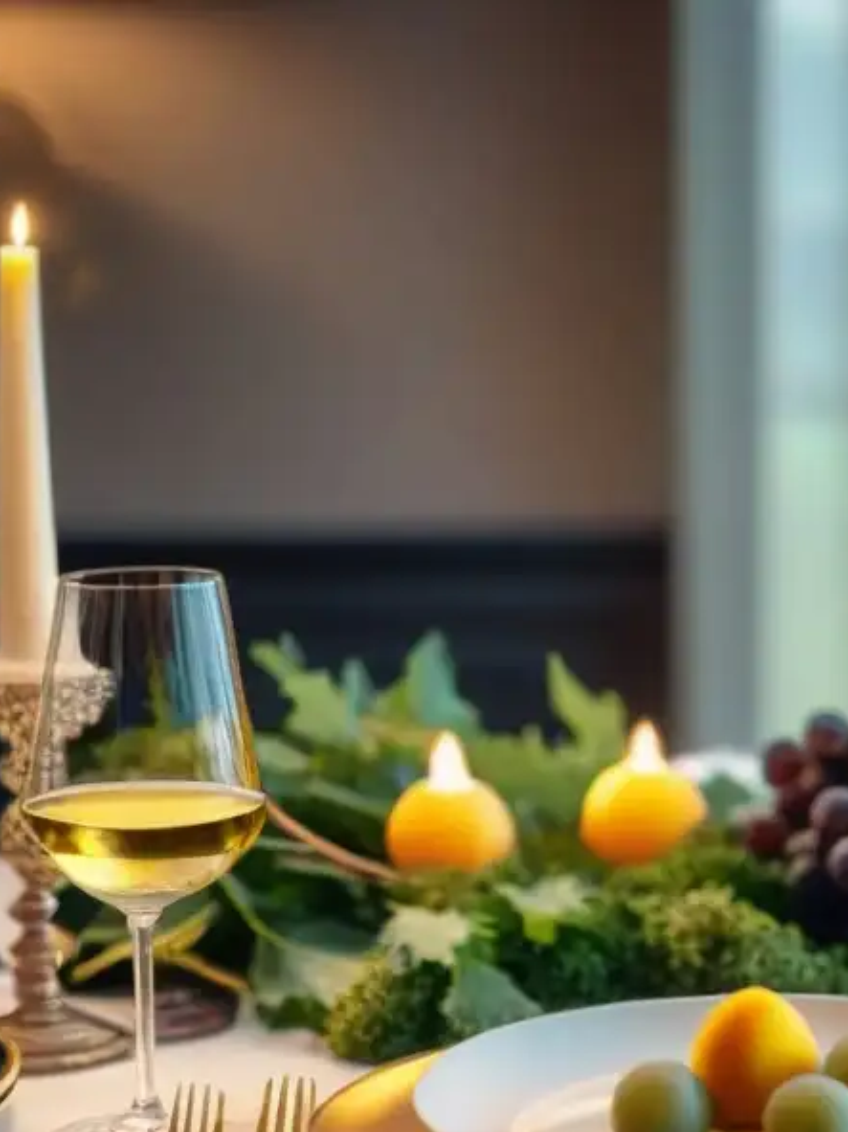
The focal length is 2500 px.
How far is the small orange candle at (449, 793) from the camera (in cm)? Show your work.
Edges: (449, 731), (449, 871)
True size ≈ 8.4 cm
Apparent size = 871 - 731 = 140 px
Depth = focal length · true size / apparent size = 2500 · 8.4 / 140 = 150.0 cm
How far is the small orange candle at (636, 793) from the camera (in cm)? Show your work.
Edges: (675, 768), (591, 852)
True size ≈ 7.2 cm
Apparent size = √((675 - 591)² + (852 - 768)²) = 119 px
Depth = focal length · true size / apparent size = 2500 · 7.2 / 119 = 151.3 cm
